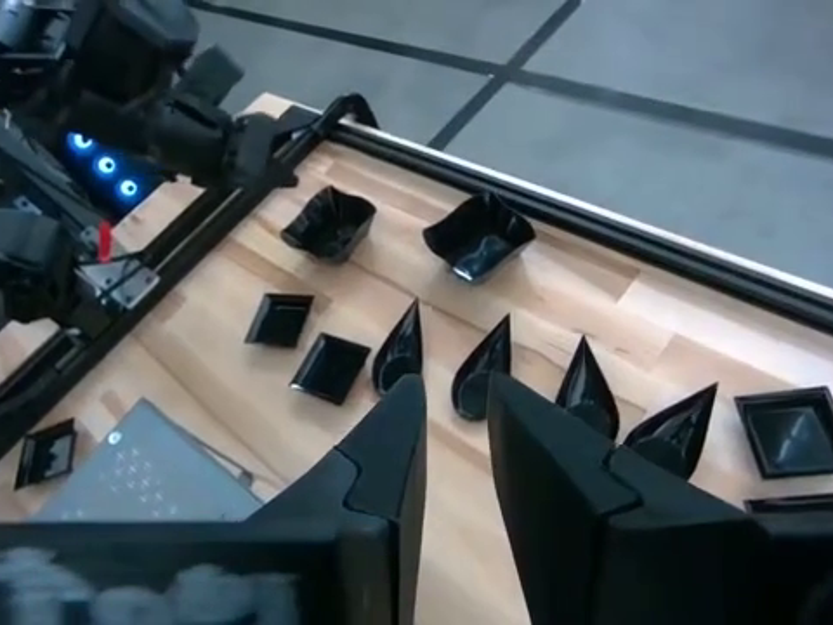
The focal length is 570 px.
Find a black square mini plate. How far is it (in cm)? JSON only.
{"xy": [802, 445], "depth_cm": 38.7}
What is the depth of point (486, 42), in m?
2.315
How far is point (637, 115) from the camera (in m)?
1.821
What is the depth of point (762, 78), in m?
1.749
